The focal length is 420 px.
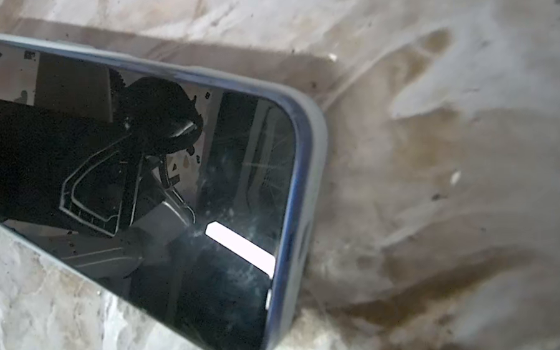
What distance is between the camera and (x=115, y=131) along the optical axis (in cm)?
12.5

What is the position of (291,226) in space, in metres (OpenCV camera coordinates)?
(0.002, 0.012, 0.107)

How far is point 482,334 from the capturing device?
4.27 inches

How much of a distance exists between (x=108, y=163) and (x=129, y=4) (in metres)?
0.05

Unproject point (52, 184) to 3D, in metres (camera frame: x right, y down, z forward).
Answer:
(-0.082, 0.003, 0.140)

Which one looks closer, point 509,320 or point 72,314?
point 509,320

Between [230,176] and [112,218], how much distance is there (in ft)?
0.15

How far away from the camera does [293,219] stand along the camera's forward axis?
10.6cm

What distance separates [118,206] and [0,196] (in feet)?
0.21

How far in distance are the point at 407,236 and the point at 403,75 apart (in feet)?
0.12

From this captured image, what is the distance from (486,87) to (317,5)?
0.144ft

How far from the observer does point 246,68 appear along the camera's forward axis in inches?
4.82

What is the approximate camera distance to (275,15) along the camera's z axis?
0.12 m

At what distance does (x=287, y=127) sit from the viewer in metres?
0.10

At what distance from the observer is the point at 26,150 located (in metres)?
0.14

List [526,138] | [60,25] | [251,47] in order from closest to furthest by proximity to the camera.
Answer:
[526,138] < [251,47] < [60,25]

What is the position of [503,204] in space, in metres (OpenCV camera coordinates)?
(0.049, 0.006, 0.104)

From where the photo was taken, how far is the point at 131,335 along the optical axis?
0.15 meters

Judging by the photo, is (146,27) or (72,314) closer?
(146,27)

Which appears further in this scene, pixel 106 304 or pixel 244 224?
pixel 106 304

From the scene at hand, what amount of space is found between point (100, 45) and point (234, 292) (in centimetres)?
9.4

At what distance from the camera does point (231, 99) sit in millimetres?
107

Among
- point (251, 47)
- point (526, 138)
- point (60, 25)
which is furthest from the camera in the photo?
point (60, 25)
